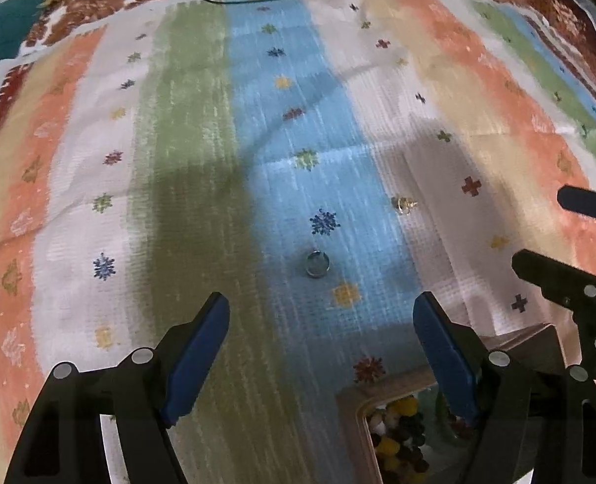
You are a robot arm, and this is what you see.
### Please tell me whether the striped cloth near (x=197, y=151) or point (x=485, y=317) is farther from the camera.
the striped cloth near (x=197, y=151)

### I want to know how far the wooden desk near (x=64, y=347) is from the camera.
This image doesn't seem to have a wooden desk in it.

